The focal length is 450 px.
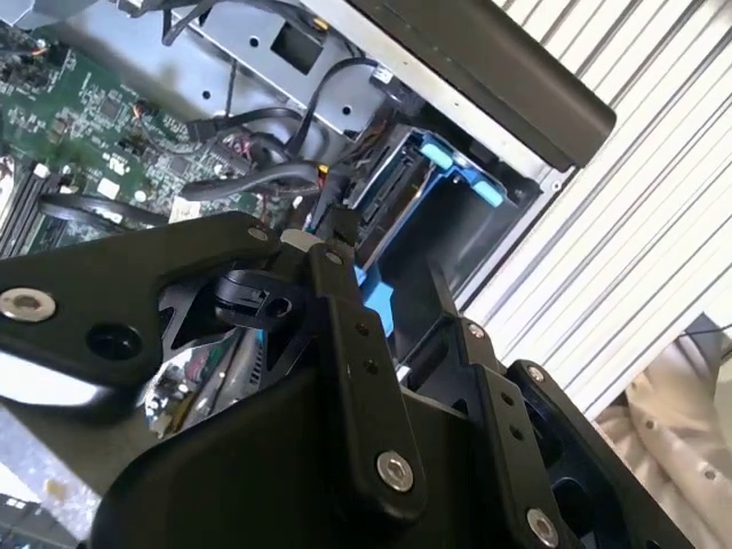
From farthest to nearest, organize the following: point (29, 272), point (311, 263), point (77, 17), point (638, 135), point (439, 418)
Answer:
point (638, 135), point (77, 17), point (311, 263), point (439, 418), point (29, 272)

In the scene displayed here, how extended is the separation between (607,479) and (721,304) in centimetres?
64.1

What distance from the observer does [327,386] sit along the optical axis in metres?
0.08

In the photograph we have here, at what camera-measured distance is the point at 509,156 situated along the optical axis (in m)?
0.20

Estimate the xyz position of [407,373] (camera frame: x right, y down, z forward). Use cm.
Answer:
(1.2, 2.8, 12.5)

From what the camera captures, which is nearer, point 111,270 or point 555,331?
point 111,270

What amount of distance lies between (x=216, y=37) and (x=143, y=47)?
0.12 meters

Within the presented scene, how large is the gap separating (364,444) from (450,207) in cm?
26.8

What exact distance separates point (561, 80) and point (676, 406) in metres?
0.71

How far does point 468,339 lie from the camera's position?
113 mm

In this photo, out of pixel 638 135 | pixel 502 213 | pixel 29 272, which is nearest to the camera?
pixel 29 272

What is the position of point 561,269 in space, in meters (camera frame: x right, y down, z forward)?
(0.179, -0.004, 0.411)

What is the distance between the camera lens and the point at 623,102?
1.193ft

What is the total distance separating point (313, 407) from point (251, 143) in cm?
28.8

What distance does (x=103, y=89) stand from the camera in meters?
0.32

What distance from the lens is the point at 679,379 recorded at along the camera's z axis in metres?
0.74

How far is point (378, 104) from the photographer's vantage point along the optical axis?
0.26 meters

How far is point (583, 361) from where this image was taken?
448 millimetres

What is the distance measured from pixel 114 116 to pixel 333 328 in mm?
320

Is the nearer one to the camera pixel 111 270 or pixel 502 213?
pixel 111 270

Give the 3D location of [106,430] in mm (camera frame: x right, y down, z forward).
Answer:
(-36, 22, 63)

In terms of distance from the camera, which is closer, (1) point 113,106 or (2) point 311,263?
(2) point 311,263

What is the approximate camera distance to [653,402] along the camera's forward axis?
70.3 cm
